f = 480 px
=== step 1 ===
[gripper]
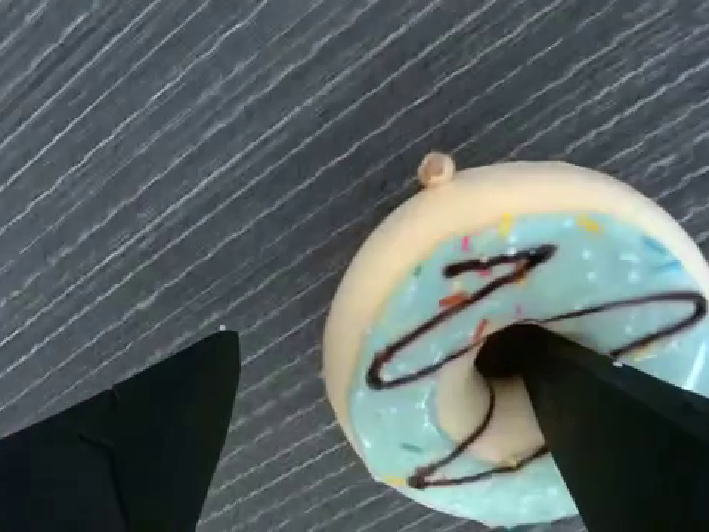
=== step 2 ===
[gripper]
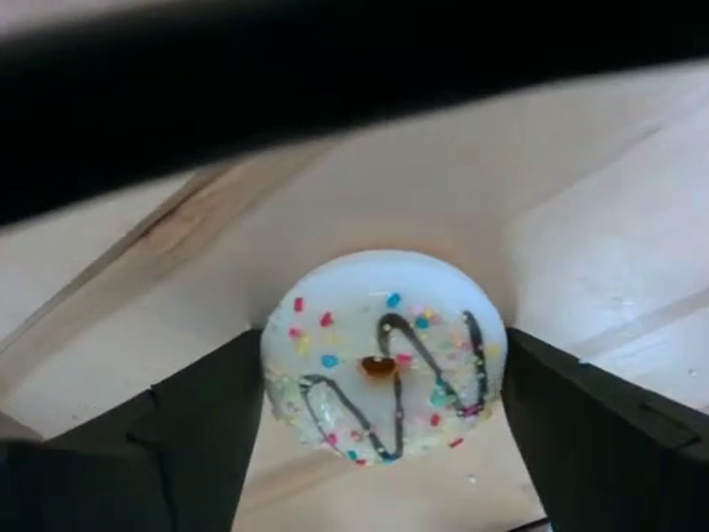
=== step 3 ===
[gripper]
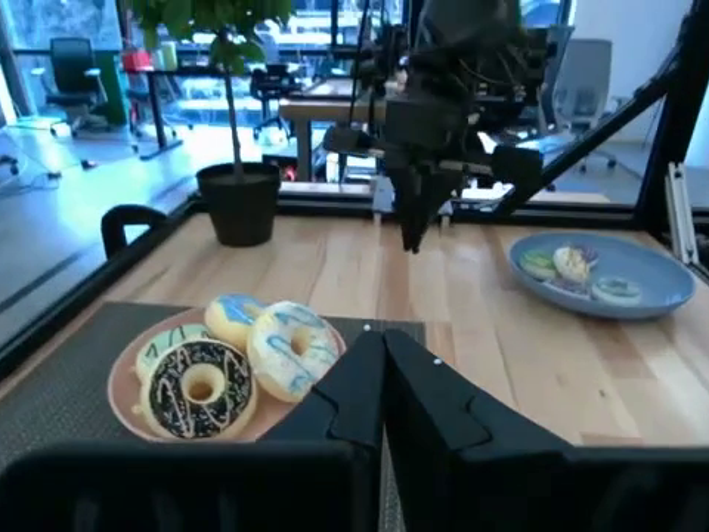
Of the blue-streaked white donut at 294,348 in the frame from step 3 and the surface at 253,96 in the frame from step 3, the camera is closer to the blue-streaked white donut at 294,348 in the frame from step 3.
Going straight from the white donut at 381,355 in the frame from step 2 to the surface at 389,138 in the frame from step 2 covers 3.9 centimeters.
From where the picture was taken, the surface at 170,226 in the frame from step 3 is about 71.5 centimeters away.
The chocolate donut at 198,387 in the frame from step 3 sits 35.3 centimeters from the camera.
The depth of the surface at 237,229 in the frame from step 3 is 66.2 centimeters.
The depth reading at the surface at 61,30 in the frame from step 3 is 443.1 centimeters.
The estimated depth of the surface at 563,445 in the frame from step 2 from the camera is 8.0 centimeters.
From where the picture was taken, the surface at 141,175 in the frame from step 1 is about 11.2 centimeters away.
